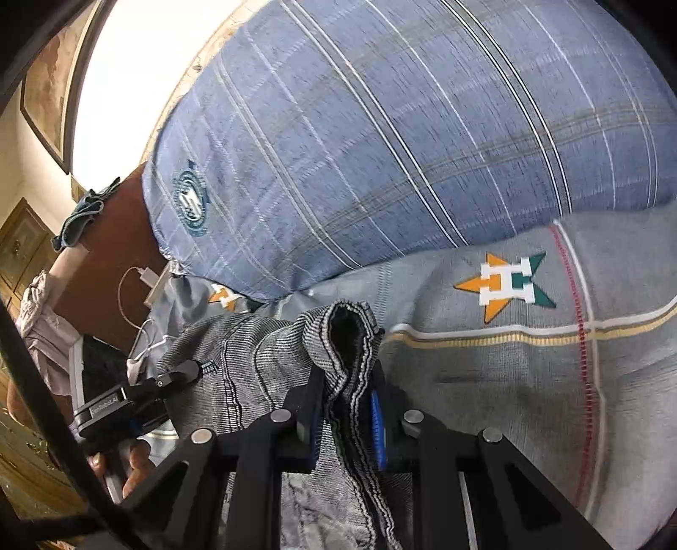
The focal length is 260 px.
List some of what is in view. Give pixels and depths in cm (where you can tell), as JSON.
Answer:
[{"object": "grey bedsheet", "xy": [508, 372], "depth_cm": 16.3}, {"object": "brown headboard", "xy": [106, 271]}, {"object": "pants", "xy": [237, 364]}]

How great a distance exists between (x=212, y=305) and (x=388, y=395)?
531 millimetres

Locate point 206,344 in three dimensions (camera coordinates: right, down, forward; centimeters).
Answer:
(-11.1, 4.0, 18.8)

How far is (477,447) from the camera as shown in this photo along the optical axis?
62 millimetres

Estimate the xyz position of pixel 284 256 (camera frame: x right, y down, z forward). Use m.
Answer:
(-0.097, -0.065, 0.420)

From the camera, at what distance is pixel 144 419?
0.434ft

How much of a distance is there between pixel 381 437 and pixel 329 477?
2.13 inches

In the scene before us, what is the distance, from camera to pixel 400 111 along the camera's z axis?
225mm

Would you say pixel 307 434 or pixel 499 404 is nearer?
pixel 307 434

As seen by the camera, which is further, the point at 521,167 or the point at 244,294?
the point at 244,294

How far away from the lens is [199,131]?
0.335 m

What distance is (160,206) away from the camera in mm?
481

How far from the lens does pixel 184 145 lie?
0.363 metres

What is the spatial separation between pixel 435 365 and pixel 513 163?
0.748 ft

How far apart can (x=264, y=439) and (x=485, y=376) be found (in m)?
0.173

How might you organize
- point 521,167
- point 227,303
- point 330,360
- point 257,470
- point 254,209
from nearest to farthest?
1. point 257,470
2. point 330,360
3. point 521,167
4. point 254,209
5. point 227,303

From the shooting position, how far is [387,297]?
0.307 m

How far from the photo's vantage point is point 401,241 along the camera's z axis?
1.093ft
